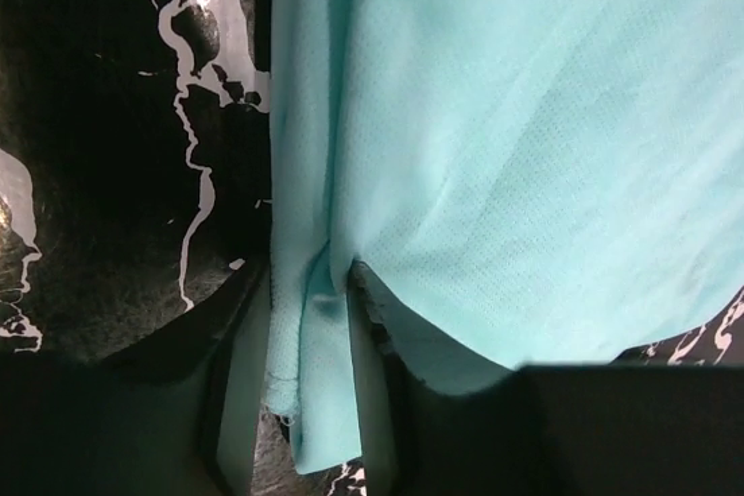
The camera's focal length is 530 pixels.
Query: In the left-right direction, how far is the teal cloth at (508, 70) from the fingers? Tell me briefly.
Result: Probably 50 mm to the right.
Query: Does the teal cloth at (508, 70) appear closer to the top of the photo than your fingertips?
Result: Yes.
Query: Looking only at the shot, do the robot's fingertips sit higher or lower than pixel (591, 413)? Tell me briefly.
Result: The robot's fingertips are higher in the shot.
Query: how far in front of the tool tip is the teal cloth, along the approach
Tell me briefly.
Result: About 27 mm, forward only.
